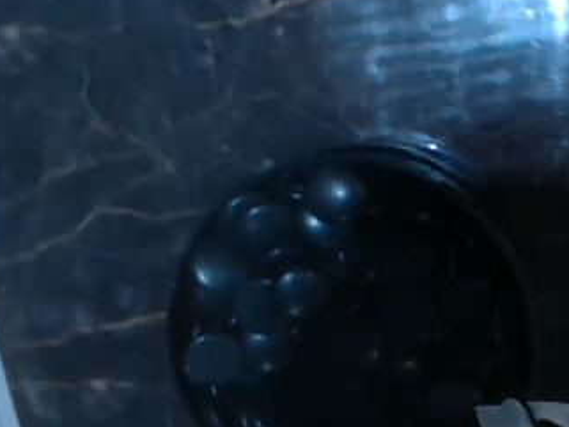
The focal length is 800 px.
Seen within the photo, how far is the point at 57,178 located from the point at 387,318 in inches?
5.97

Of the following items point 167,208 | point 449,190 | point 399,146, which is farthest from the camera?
point 167,208

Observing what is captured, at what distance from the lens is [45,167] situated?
0.343 m

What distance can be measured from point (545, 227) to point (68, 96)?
7.67 inches

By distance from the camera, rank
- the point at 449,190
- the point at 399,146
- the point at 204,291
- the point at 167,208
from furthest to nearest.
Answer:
the point at 167,208 → the point at 399,146 → the point at 204,291 → the point at 449,190

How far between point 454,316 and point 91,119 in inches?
6.52

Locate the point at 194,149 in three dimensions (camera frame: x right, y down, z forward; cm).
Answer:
(-3.5, -2.5, 32.7)

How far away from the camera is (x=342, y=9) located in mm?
304

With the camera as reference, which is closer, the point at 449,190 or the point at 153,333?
the point at 449,190

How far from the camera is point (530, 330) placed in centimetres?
25.3

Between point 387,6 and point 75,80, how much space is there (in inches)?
4.98

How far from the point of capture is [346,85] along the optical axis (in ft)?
1.012

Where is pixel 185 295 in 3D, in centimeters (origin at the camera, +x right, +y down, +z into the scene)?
(-3.4, 2.8, 28.3)

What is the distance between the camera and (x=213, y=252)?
278 millimetres

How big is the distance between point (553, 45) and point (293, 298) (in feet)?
0.435

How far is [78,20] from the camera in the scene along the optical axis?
32.7cm

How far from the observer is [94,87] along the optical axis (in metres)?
0.331

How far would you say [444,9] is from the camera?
0.295m

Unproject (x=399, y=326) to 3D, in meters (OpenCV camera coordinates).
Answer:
(0.040, 0.040, 0.276)

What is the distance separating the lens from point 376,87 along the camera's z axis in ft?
1.004

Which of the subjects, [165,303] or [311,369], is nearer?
[311,369]

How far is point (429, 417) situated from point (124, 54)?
7.14 inches

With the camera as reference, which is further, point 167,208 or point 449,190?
point 167,208
